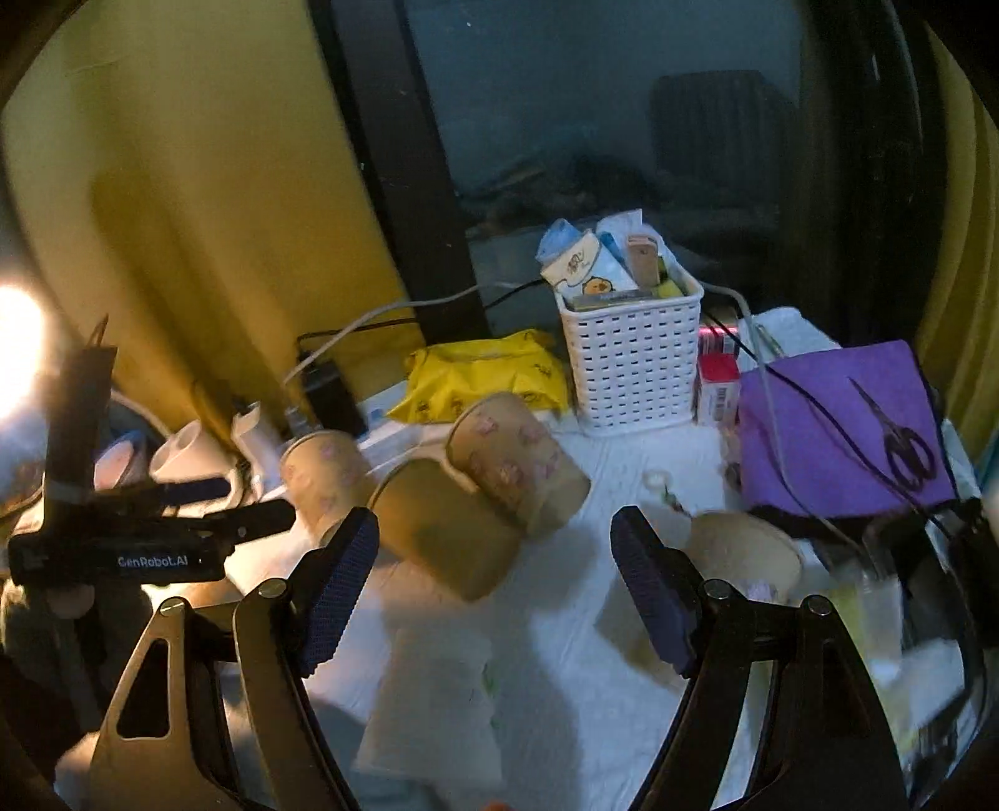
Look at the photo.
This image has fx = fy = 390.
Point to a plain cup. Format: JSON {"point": [444, 531]}
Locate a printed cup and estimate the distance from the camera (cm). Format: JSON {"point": [519, 462], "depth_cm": 23.3}
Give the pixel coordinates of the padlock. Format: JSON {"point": null}
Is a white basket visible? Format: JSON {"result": true}
